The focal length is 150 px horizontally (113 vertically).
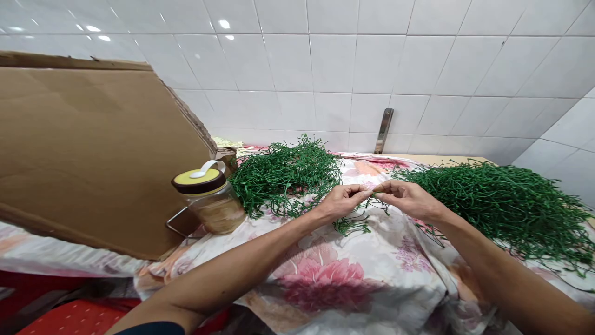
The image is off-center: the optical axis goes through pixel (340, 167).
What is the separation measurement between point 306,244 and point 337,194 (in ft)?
0.50

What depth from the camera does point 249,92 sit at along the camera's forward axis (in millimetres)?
585

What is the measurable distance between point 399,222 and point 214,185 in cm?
39.5

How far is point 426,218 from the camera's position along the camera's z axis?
0.828 feet

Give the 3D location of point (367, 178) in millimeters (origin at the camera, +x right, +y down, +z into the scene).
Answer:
(95, 52, 520)

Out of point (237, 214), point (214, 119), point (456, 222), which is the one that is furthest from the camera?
point (214, 119)

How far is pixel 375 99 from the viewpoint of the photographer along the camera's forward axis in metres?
0.57

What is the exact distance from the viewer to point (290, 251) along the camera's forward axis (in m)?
0.29

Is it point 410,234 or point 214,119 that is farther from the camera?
point 214,119

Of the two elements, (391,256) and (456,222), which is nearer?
(456,222)

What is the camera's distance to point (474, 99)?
55.8 cm

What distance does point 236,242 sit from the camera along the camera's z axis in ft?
1.02

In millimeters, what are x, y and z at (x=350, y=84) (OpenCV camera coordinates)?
(38, -399, 545)

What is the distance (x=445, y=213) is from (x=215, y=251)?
1.426 feet

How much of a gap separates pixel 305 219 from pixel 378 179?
1.066ft

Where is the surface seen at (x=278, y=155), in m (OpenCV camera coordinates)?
(-0.195, -0.050, 0.475)

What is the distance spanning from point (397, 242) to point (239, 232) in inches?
13.18

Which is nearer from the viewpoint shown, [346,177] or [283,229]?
[283,229]

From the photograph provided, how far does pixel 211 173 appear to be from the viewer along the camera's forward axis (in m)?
0.26

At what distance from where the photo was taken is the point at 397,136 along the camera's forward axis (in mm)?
690

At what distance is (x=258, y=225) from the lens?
0.35 metres

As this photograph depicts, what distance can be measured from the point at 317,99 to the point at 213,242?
643 mm

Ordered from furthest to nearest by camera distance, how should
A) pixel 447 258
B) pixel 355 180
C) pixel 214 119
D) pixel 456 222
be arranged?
pixel 214 119 → pixel 355 180 → pixel 447 258 → pixel 456 222
